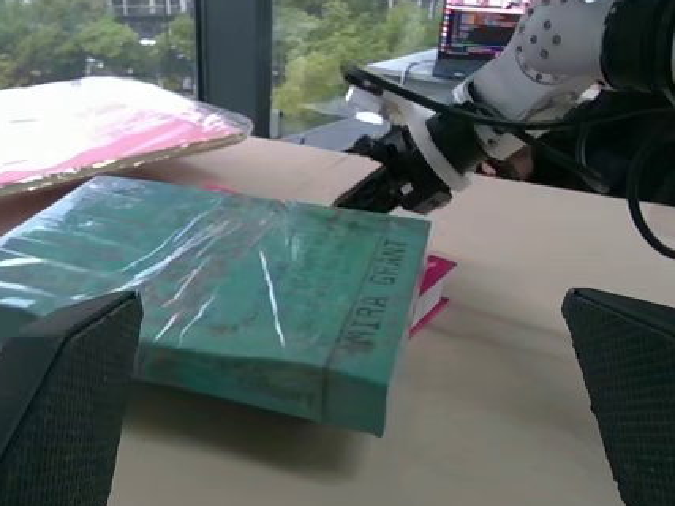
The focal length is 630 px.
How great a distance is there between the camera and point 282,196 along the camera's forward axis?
22.57 inches

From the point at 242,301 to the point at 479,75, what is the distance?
0.220 m

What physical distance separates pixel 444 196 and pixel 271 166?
0.272 m

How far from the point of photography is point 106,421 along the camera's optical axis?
0.083 meters

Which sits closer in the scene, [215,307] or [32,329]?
[32,329]

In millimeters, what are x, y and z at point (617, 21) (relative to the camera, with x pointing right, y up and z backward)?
(143, 119, -328)

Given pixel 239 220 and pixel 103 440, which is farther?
pixel 239 220

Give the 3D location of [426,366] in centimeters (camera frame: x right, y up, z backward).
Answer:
(4.8, -6.2, -34.2)

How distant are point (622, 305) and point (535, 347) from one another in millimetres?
289

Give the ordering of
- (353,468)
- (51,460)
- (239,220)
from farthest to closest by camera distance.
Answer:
1. (239,220)
2. (353,468)
3. (51,460)

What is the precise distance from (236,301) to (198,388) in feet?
0.155

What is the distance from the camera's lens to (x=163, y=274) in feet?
1.033

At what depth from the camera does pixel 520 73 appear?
0.377m

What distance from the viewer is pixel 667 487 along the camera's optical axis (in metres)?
0.077

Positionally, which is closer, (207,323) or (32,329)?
(32,329)

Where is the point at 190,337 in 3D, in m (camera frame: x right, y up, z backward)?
(-0.064, -0.037, -0.267)

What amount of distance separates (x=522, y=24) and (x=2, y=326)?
1.093 feet

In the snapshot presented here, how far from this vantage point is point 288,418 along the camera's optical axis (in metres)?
0.293

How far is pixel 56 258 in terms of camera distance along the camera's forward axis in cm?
32.3

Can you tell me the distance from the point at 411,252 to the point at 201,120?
31.2cm

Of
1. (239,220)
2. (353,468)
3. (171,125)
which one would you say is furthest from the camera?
(171,125)

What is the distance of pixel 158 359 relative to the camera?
267 mm

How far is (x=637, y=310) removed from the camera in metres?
0.089
